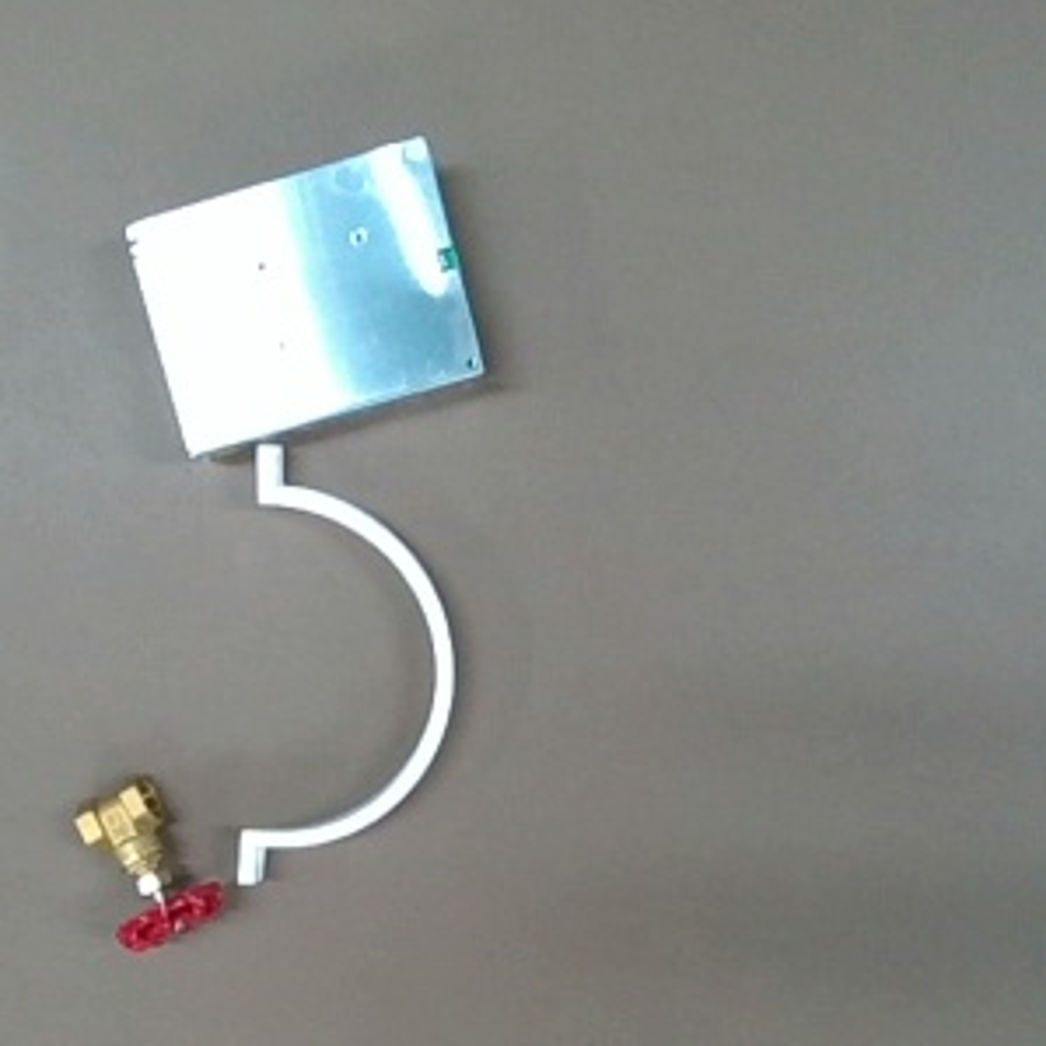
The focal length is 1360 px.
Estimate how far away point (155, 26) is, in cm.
58.6
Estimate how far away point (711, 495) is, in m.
0.602
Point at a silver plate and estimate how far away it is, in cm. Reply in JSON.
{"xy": [306, 292], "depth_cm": 56.4}
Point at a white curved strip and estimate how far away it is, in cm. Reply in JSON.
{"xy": [274, 491], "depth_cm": 59.7}
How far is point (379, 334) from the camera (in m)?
0.566
